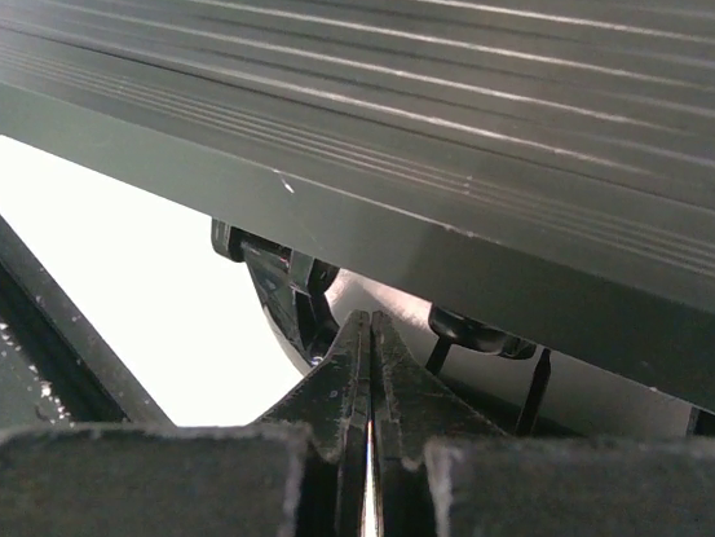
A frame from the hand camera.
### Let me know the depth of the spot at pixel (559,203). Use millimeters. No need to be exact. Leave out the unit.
65

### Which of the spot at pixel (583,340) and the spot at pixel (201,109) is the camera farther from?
spot at pixel (201,109)

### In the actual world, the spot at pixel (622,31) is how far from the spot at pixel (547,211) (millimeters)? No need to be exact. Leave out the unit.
22

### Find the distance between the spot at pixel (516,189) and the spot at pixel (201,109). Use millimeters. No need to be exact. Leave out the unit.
53

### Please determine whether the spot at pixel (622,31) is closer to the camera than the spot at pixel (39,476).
no

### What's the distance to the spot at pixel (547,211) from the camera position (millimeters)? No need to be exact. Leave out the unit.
66

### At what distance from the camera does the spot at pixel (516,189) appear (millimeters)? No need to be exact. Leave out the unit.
68

